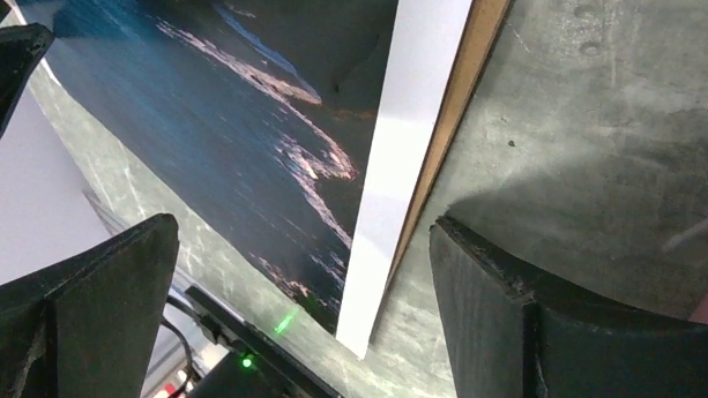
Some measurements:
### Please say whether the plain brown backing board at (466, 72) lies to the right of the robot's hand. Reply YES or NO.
YES

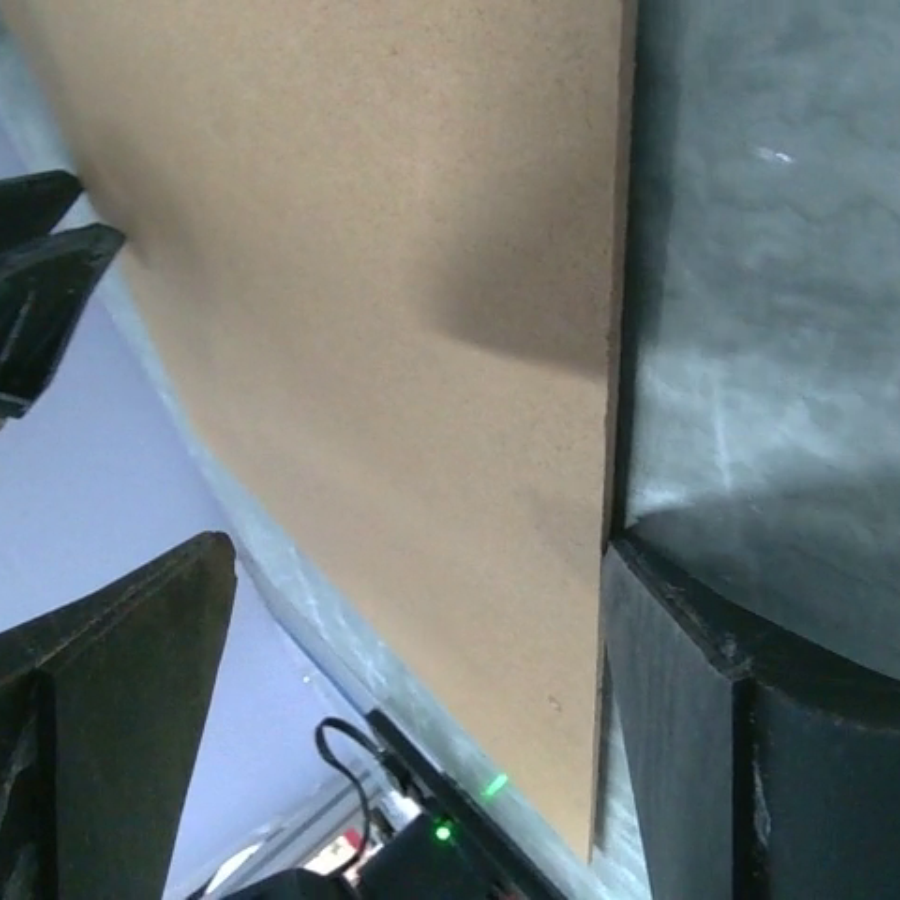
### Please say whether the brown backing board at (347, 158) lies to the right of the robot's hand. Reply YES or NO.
NO

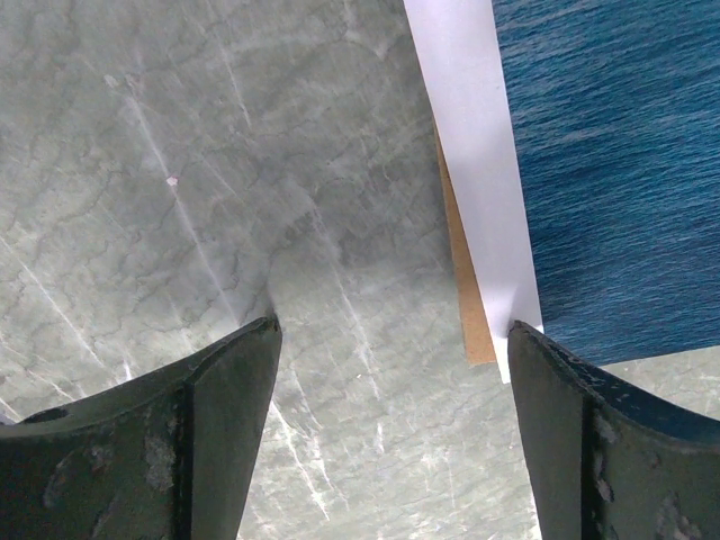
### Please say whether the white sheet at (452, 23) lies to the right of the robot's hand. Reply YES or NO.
YES

